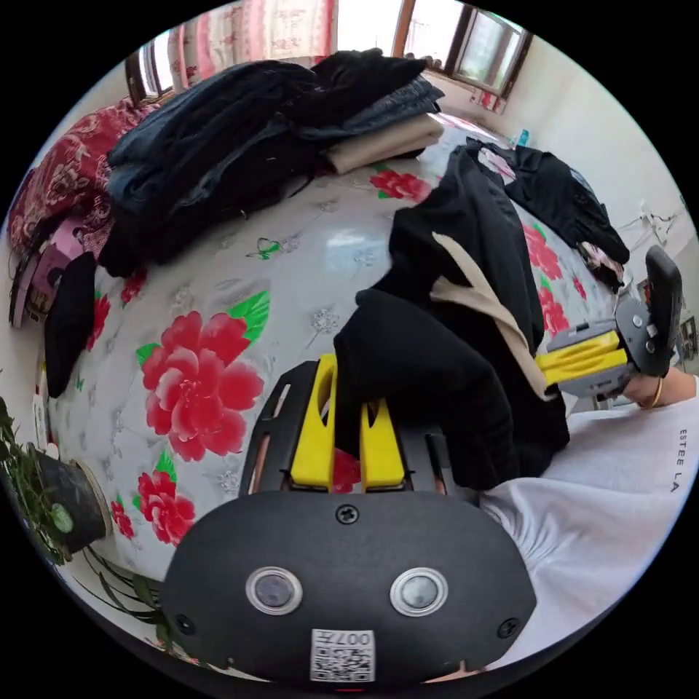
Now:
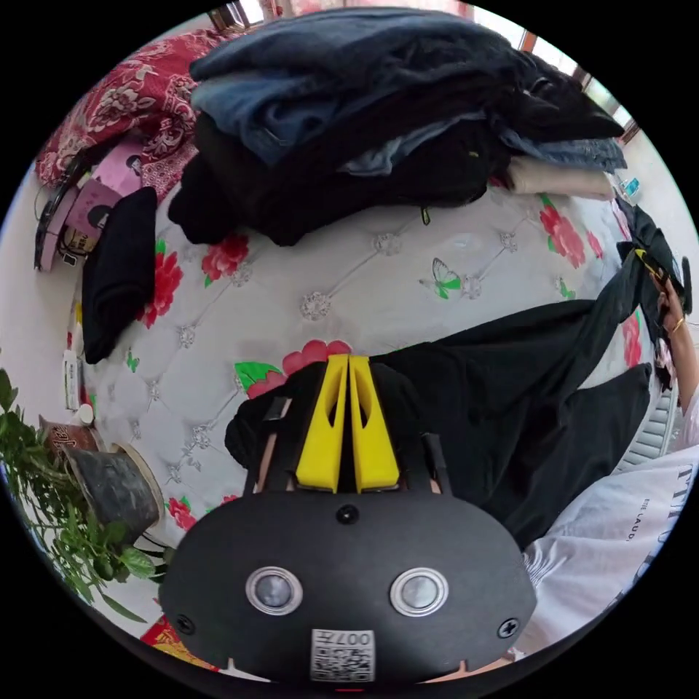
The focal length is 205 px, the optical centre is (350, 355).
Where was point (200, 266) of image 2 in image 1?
[120, 296]
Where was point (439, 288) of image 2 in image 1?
[262, 255]
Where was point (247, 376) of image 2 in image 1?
[142, 356]
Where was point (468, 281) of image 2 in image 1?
[287, 242]
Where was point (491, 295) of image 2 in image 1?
[309, 244]
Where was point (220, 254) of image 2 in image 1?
[131, 285]
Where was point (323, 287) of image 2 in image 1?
[185, 282]
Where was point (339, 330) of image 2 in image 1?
[192, 304]
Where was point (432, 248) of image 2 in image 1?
[257, 233]
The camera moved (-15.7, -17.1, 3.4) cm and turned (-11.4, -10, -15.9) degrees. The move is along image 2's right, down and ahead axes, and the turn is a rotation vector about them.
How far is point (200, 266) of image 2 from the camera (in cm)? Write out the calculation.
Same point in image 1: (120, 296)
Lens distortion: too large to triangulate
Estimated depth ≈ 26.7 cm
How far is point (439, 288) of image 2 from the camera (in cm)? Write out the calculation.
Same point in image 1: (262, 255)
Lens distortion: too large to triangulate
Estimated depth ≈ 24.9 cm
